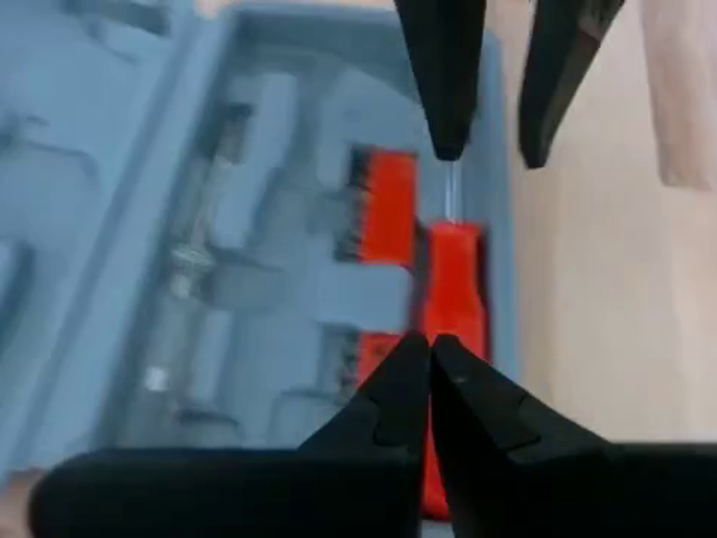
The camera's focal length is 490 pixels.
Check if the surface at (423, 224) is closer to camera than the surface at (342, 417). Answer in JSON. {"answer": false}
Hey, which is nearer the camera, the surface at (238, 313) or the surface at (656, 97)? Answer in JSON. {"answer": "surface at (238, 313)"}
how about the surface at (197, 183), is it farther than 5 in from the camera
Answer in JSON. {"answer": true}
